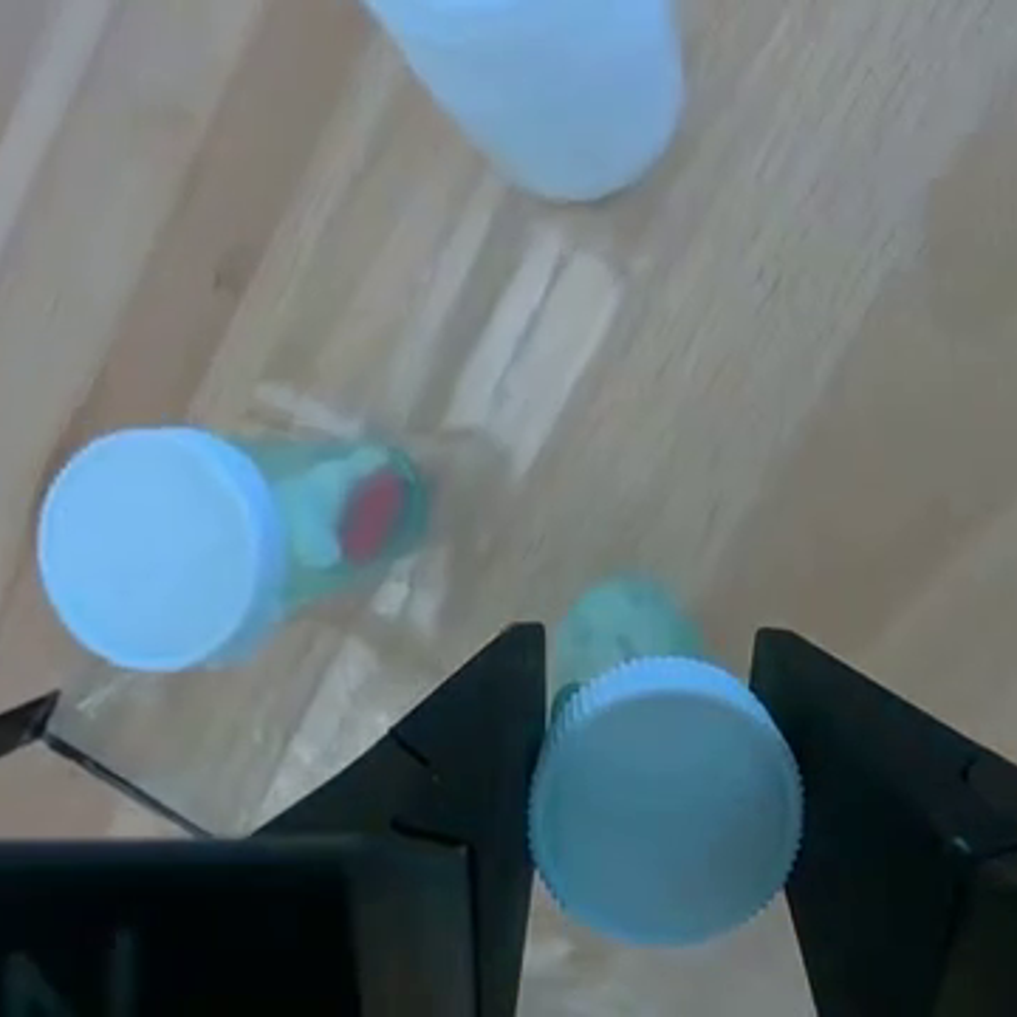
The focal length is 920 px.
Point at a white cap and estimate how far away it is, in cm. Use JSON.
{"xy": [665, 789], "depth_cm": 8.2}
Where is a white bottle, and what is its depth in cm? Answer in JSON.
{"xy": [552, 72], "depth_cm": 9.9}
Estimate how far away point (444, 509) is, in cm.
15.8
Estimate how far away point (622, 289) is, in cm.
15.0
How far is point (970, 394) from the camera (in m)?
0.14
